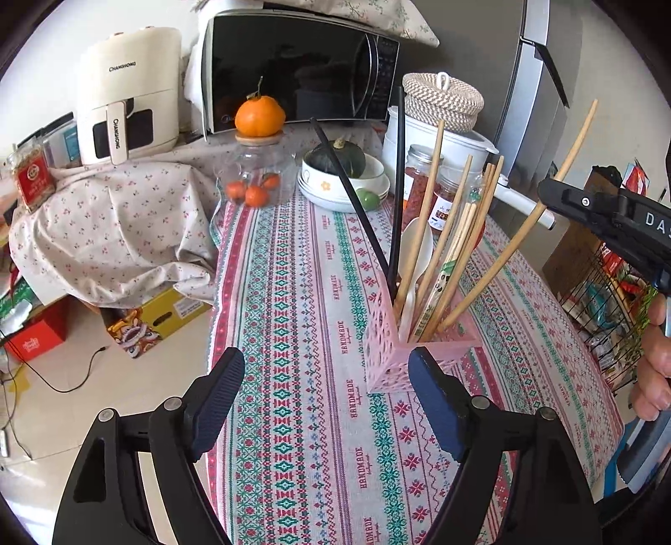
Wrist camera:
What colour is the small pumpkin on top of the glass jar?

Orange

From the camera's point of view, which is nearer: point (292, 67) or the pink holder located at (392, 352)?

The pink holder located at (392, 352).

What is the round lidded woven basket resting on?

The woven basket is resting on top of a white pot with a handle.

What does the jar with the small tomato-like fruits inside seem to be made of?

It seems to be made of clear glass.

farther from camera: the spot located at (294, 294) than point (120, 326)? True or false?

False.

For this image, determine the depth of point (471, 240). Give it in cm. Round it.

Roughly 19 cm.

